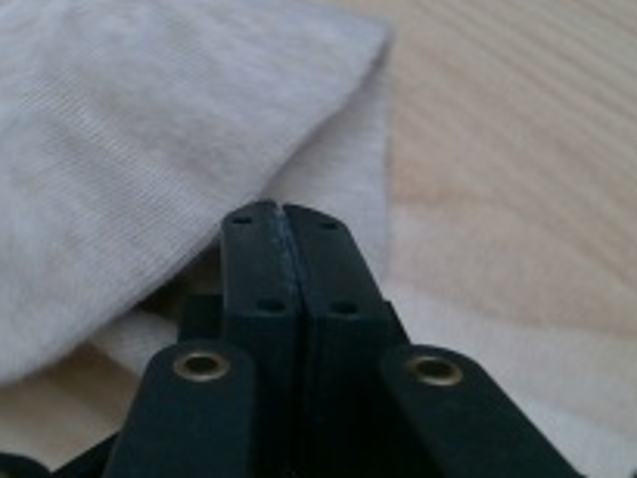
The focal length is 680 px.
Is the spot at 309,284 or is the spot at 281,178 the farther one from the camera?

Farther: the spot at 281,178

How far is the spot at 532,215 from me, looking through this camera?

Looks like 13.8 cm.

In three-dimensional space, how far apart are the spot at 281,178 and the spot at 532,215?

Straight line: 5.5 cm.

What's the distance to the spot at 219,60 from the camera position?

Roughly 11.0 cm from the viewpoint.

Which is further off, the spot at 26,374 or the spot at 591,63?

The spot at 591,63 lies farther out.

